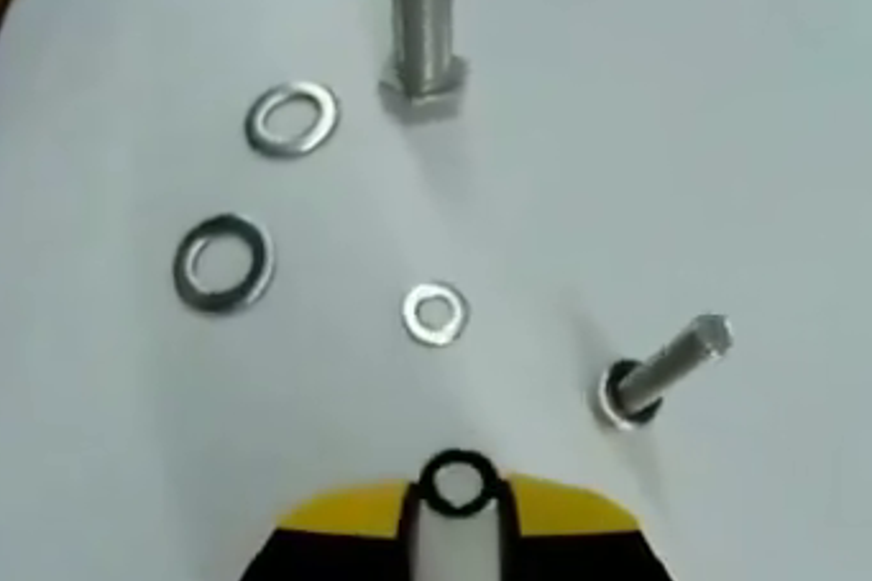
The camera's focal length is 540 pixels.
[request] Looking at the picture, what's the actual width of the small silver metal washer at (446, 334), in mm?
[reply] 19 millimetres.
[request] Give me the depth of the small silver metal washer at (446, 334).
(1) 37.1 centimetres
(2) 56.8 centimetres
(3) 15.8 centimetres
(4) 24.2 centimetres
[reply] 3
